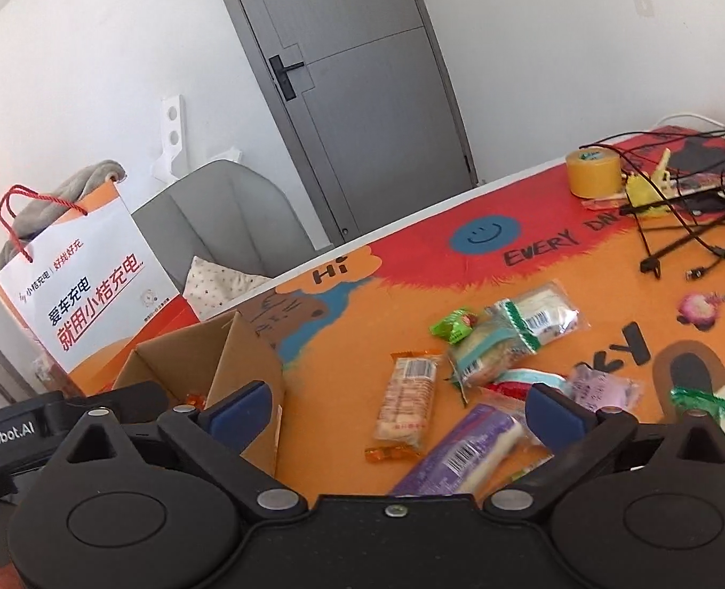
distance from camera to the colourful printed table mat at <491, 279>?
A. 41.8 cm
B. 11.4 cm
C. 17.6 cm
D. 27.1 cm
A. 41.8 cm
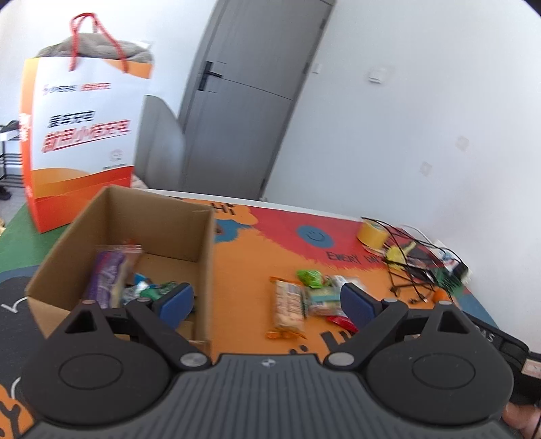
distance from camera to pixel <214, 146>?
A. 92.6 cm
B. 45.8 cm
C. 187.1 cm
C. 187.1 cm
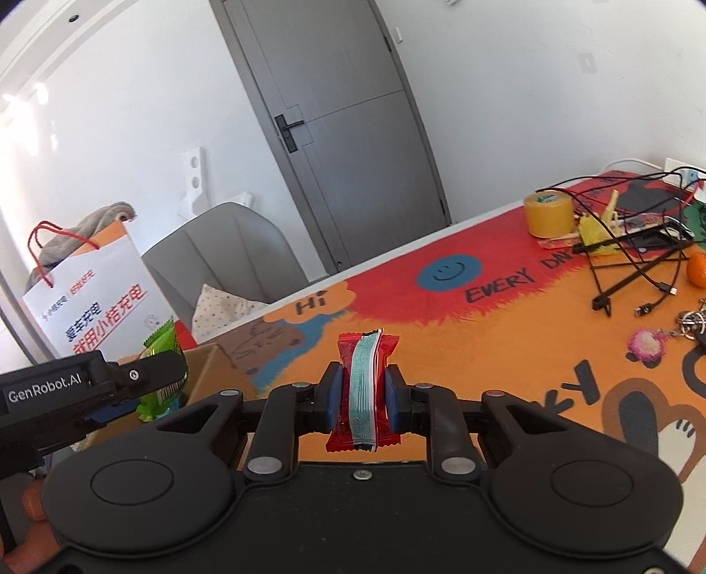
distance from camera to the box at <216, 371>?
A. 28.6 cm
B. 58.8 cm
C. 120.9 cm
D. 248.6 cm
A. 28.6 cm
